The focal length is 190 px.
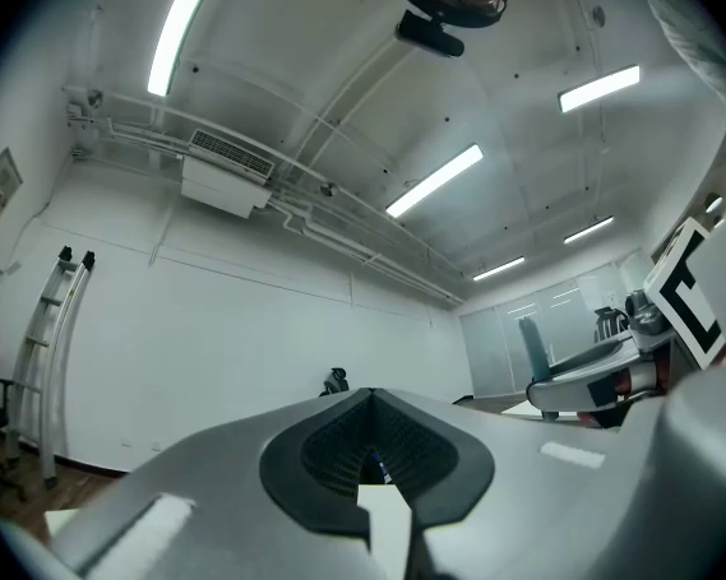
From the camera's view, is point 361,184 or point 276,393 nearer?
point 276,393

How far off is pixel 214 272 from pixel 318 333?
343.7 cm

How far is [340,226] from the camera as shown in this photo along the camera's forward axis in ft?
25.187

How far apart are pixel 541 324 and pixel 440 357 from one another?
6.345 meters

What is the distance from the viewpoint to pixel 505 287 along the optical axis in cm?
1050.6

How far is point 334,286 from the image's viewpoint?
708.8 centimetres

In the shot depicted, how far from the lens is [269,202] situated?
15.821 feet

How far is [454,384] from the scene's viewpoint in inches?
391.10

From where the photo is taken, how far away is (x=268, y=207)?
5.500 m

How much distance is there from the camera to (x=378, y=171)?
19.796 ft

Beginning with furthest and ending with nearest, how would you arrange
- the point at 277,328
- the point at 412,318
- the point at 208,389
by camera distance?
the point at 412,318
the point at 277,328
the point at 208,389

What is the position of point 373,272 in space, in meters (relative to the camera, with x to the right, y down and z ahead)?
(0.470, -0.831, 8.896)

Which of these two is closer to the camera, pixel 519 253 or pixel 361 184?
pixel 361 184

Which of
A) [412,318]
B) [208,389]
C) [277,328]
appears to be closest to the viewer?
[208,389]

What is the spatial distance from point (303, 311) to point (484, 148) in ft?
26.491

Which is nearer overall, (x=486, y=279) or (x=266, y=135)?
(x=266, y=135)

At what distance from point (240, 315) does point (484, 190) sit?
965.2cm

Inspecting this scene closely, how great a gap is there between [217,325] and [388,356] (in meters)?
5.956

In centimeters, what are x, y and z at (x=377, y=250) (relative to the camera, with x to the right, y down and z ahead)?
(62.9, -180.2, 868.5)

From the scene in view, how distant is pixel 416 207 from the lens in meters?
7.657

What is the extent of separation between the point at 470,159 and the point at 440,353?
9.367 meters

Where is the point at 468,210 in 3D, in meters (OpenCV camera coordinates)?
(4.727, -3.654, 7.784)

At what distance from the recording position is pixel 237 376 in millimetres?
3945
